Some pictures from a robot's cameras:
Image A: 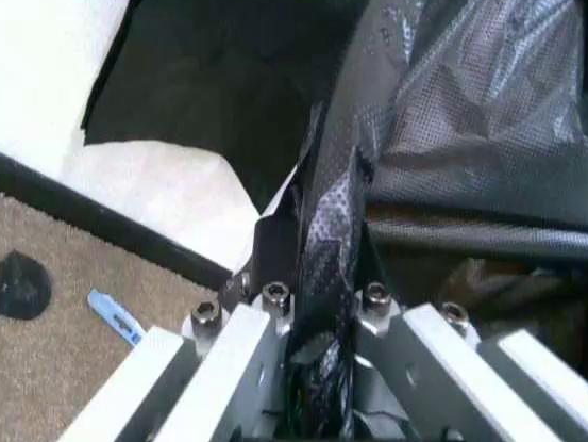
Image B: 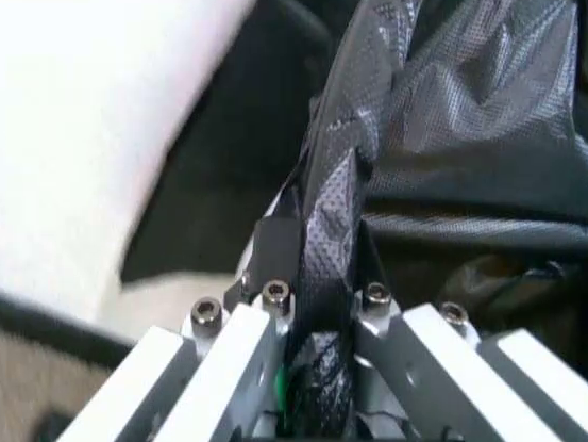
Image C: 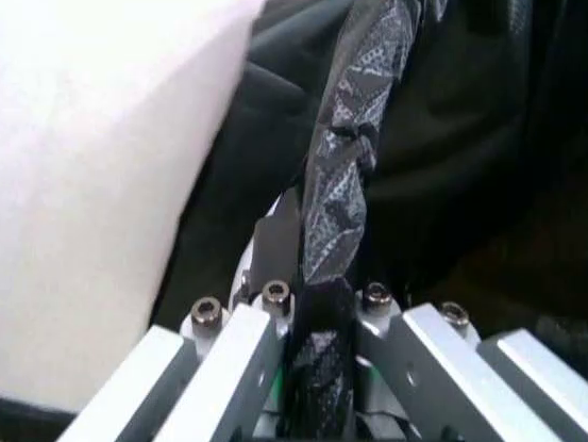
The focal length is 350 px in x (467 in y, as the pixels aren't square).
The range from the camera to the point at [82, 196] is 319 millimetres.
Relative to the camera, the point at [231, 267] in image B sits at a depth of 351 millimetres.
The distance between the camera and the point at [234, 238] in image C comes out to 315 millimetres.
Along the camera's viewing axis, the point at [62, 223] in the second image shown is 338 millimetres out.
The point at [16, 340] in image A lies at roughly 378 millimetres from the camera.
